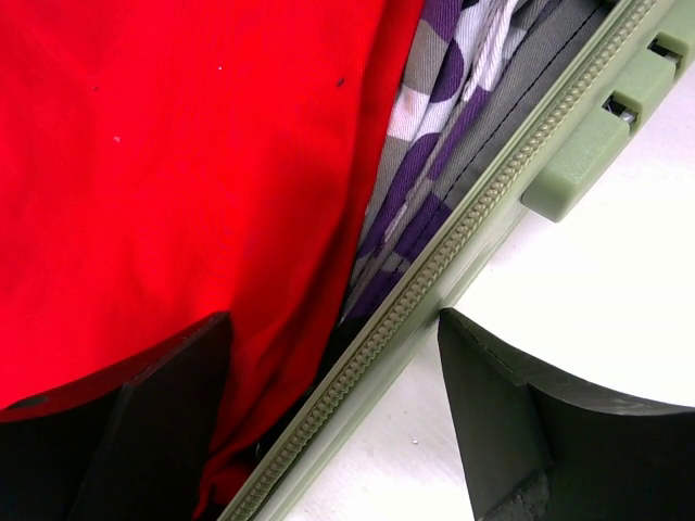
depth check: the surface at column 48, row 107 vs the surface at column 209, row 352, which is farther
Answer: surface at column 48, row 107
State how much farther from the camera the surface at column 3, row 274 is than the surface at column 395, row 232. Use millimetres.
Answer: 30
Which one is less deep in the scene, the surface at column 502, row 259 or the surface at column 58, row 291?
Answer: surface at column 58, row 291
